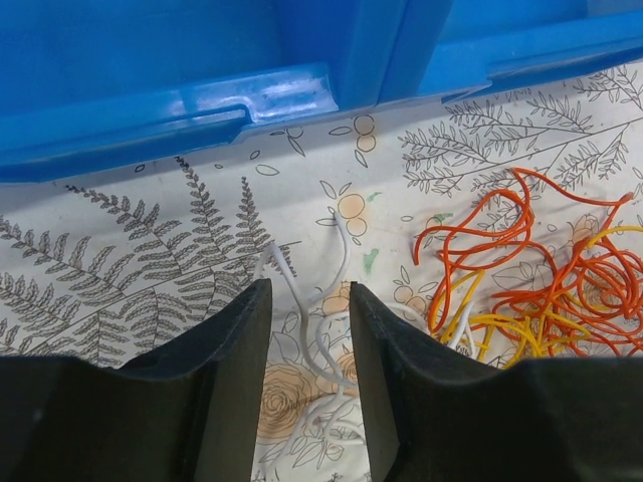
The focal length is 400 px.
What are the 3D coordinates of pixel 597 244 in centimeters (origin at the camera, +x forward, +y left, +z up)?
(19.5, -14.2, 0.0)

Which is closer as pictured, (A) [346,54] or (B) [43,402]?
(B) [43,402]

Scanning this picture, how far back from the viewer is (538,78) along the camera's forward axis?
0.158 meters

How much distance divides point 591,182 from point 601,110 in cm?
3.7

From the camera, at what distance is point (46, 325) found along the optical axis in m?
0.159

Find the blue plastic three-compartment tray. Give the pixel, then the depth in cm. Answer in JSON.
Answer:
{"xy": [201, 109], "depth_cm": 10.8}

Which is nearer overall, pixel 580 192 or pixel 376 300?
pixel 376 300

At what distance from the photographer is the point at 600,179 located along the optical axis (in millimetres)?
208

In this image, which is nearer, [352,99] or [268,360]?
[352,99]

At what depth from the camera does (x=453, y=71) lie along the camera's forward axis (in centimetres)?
12.3

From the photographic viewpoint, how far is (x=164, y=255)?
0.165 meters

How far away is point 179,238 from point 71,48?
81 mm

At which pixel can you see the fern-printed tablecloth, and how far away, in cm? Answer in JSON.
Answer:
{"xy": [131, 252], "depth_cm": 16.2}

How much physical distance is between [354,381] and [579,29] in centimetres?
16.7

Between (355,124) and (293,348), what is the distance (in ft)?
0.348

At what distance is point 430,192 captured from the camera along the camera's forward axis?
187 mm

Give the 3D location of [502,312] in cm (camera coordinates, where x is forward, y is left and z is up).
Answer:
(20.6, -9.9, -3.6)

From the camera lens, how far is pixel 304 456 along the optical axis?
19.3cm

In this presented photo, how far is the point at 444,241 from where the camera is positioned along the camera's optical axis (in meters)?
0.192
